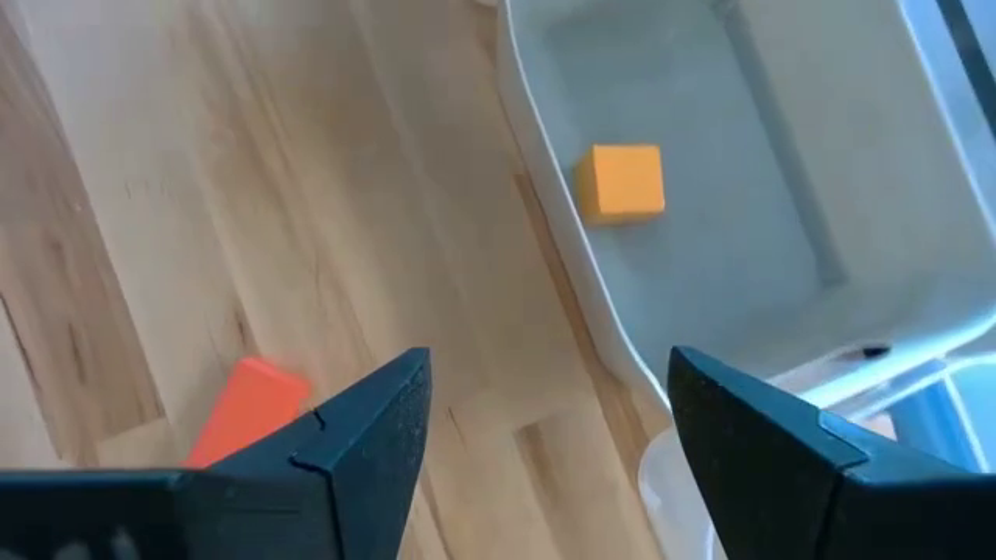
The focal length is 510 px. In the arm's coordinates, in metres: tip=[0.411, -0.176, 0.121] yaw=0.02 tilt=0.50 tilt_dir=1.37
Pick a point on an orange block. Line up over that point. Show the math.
Orange block: at (617, 173)
Going straight down, the gripper lands at: (496, 355)
Gap right in the image: about 0.049 m
Gap up in the image: about 0.079 m
Image right, in the arm's axes = (cos(yaw), sin(yaw)) = (cos(0.02), sin(0.02)) = (1.000, 0.020)
Image up, in the arm's axes = (-sin(yaw), cos(yaw)) = (-0.020, 1.000)
Move = gap right * image right + gap up * image up = 0.049 * (1.000, 0.020) + 0.079 * (-0.020, 1.000) = (0.047, 0.080) m
New position = tip + move = (0.411, -0.176) + (0.047, 0.080) = (0.458, -0.096) m
Length of the move = sqrt(0.047^2 + 0.080^2) = 0.093 m
Lined up before moving (within 0.02 m)? 0.093 >= 0.02, so no
